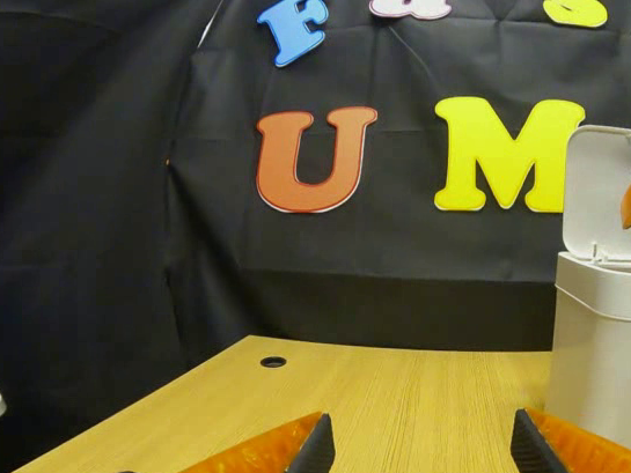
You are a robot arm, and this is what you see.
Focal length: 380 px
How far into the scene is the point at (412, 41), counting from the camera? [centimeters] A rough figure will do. 79 centimeters
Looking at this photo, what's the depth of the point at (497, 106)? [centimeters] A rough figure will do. 72 centimeters
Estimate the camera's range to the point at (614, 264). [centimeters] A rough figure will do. 35 centimeters
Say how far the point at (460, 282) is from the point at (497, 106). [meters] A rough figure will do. 0.47 meters
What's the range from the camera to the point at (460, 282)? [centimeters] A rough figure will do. 71 centimeters
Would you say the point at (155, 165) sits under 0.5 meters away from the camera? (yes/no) no
